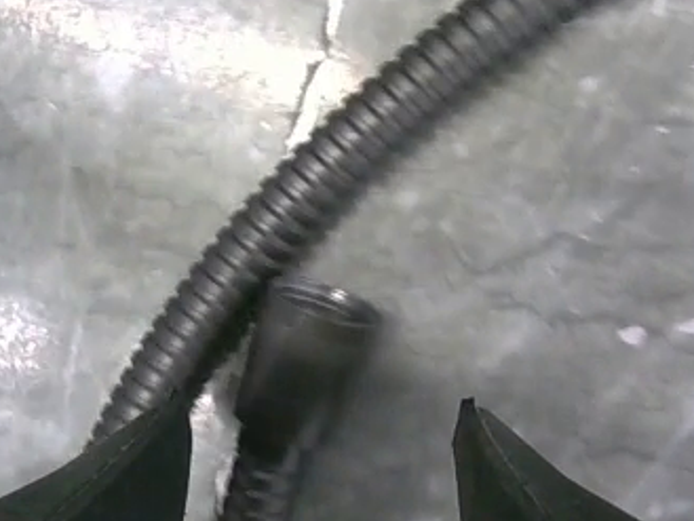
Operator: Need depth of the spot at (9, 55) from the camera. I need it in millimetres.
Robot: It's 161mm away.
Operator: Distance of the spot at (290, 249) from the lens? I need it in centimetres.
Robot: I'd say 15.5cm.
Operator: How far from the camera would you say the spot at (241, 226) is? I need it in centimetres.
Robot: That's 15.3cm.
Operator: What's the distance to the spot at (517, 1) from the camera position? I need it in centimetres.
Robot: It's about 14.1cm away.
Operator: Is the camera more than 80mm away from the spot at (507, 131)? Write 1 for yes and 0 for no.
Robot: 1
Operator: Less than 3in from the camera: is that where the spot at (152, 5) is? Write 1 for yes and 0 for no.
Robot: 0
